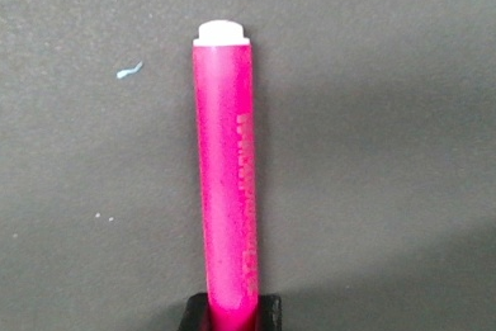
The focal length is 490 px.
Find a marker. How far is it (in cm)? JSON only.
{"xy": [221, 48], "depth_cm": 12.3}
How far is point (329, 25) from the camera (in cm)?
14.0
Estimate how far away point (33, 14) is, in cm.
14.0
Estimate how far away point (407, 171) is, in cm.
14.9
